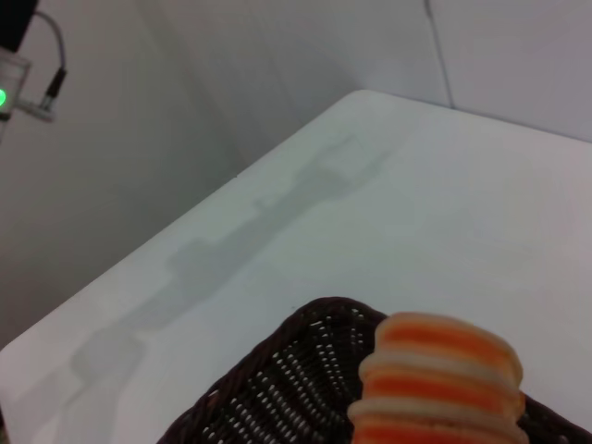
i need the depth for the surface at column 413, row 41 0.646 m
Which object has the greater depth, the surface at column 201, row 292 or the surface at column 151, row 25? the surface at column 151, row 25
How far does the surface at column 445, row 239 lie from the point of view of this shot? 0.519 m
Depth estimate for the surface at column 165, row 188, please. 1.119 m
